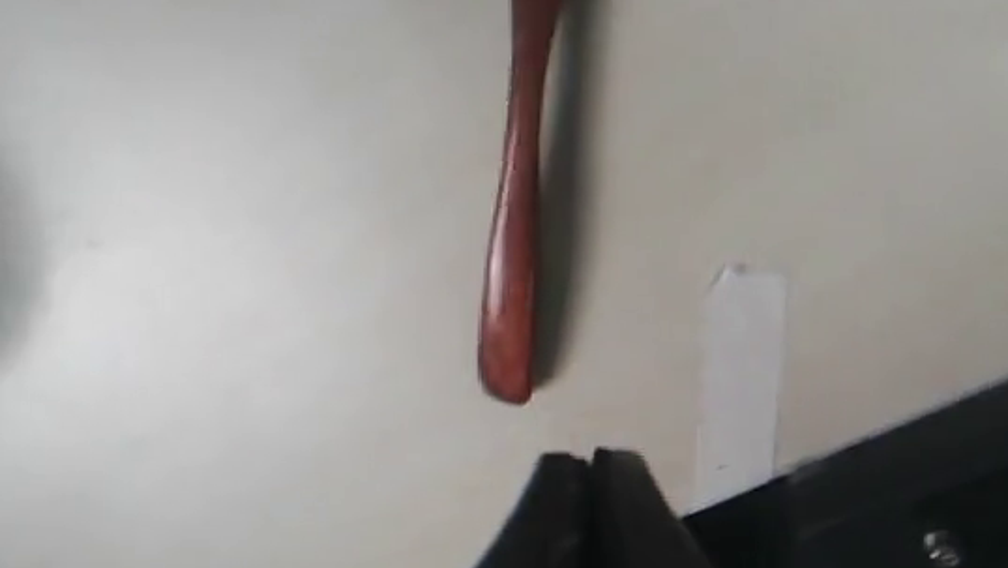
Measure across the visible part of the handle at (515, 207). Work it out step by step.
Physical size ≈ 9.8 cm
Endpoints: (503, 399), (528, 10)
Size in pixels = √((528 − 503)² + (399 − 10)²) = 390 px
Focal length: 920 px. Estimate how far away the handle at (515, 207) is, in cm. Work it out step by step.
Distance = focal length × physical size ÷ size in pixels = 920 × 9.8 ÷ 390 = 23.1 cm
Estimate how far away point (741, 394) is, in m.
0.239
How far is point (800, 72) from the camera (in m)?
0.205
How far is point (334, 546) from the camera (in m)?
0.285
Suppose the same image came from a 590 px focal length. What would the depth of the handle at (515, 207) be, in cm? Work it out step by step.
Distance = focal length × physical size ÷ size in pixels = 590 × 9.8 ÷ 390 = 14.8 cm
